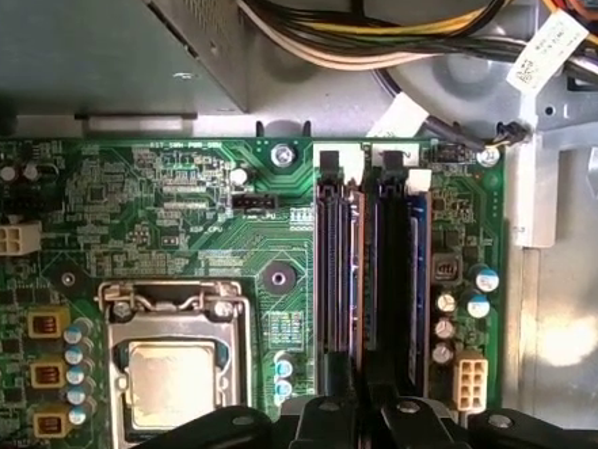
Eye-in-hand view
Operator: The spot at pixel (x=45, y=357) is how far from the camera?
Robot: 19.0 cm or so.
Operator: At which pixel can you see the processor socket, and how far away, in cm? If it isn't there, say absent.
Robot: (x=171, y=380), 19.1 cm
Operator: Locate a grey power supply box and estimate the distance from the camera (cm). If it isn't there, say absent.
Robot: (x=15, y=6), 7.1 cm
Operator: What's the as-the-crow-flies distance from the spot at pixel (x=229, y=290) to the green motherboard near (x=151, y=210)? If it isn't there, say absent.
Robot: Best guess: 3.9 cm.
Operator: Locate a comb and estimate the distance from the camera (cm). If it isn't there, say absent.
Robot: absent
